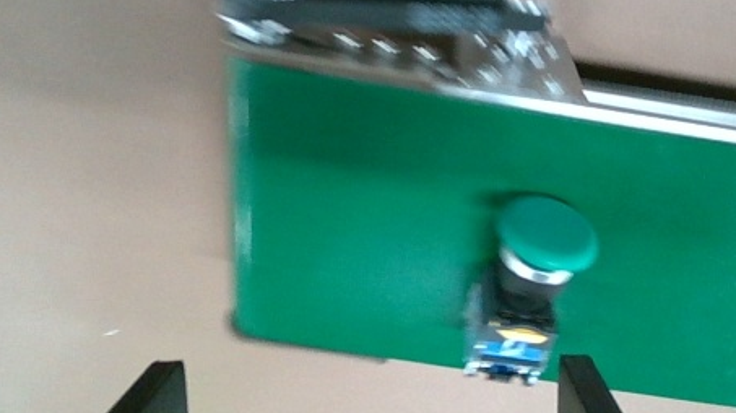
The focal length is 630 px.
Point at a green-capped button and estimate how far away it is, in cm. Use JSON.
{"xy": [543, 231], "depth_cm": 24.9}
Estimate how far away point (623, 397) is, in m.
0.428
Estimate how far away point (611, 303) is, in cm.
28.2
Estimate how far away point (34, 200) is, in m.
0.360
